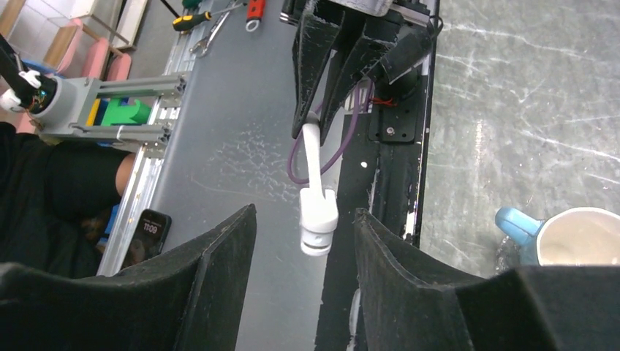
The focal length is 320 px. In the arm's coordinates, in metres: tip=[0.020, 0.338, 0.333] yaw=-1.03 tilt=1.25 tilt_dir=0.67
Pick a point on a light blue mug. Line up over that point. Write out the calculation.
Light blue mug: pixel (573, 239)
Where the gripper would land: (303, 213)
Gap right in the picture ≈ 0.186 m
Gap up in the picture ≈ 0.016 m (measured parallel to the ground, though from here the point appears below the landing spot)
Picture right, in the arm's axes = (cos(yaw), sin(yaw)) = (cos(-1.03), sin(-1.03)) = (0.515, -0.857)
Picture up, in the arm's axes = (-sin(yaw), cos(yaw)) = (0.857, 0.515)
Move = gap right * picture right + gap up * picture up = 0.186 * (0.515, -0.857) + 0.016 * (0.857, 0.515) = (0.110, -0.151) m
Goal = tip + move = (0.020, 0.338) + (0.110, -0.151) = (0.130, 0.187) m
Length of the move = sqrt(0.110^2 + (-0.151)^2) = 0.187 m
Lined up before the move (within 0.02 m)? 0.187 >= 0.02, so no
